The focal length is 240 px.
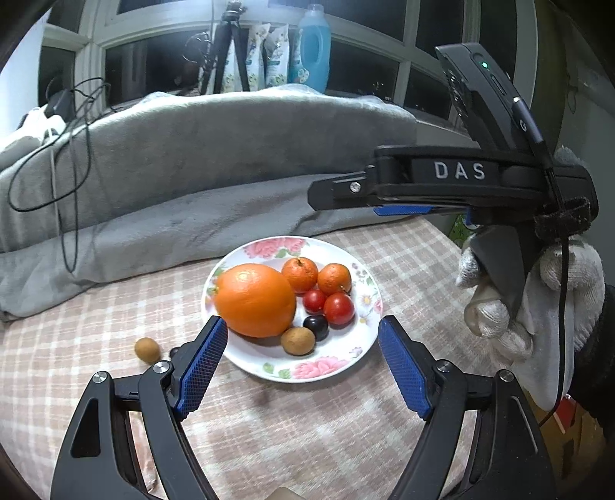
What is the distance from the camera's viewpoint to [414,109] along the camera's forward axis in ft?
4.013

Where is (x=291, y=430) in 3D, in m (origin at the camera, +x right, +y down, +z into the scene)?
(-0.010, 0.144, 0.156)

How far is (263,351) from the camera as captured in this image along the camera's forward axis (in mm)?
198

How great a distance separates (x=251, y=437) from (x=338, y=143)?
15.18 inches

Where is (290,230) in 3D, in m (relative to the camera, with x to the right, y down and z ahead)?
(-0.018, -0.036, 0.329)

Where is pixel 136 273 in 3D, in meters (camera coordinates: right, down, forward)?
(-0.218, 0.023, 0.255)

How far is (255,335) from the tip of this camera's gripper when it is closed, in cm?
8.1

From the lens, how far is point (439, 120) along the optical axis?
136.2 cm

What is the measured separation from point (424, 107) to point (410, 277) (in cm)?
157.3

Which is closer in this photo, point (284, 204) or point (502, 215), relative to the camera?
point (502, 215)

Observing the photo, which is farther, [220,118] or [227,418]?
[220,118]

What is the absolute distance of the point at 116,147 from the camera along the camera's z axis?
0.644 ft

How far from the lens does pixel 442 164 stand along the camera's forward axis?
7.1 cm

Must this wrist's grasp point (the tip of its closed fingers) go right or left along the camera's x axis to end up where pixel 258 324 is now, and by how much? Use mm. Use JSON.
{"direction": "left", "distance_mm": 36}

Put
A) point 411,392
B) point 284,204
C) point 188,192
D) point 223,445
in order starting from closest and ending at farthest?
1. point 411,392
2. point 223,445
3. point 188,192
4. point 284,204

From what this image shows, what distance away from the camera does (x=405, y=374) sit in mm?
79

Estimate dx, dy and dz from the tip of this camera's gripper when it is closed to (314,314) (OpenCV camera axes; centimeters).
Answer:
(1.2, 2.7, 11.2)

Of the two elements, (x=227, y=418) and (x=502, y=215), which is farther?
(x=227, y=418)

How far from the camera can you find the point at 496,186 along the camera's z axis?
0.208 ft

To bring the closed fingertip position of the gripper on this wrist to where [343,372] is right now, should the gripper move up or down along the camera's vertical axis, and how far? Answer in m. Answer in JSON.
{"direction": "down", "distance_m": 0.075}

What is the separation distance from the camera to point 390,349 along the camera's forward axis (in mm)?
98

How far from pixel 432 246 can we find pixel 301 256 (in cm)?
24.8

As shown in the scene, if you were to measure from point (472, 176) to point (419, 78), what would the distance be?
165.4 centimetres

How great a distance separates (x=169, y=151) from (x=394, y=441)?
0.389m

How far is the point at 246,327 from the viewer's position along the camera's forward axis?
7.27 inches

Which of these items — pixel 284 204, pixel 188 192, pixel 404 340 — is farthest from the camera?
pixel 284 204

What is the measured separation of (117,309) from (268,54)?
71.9 centimetres
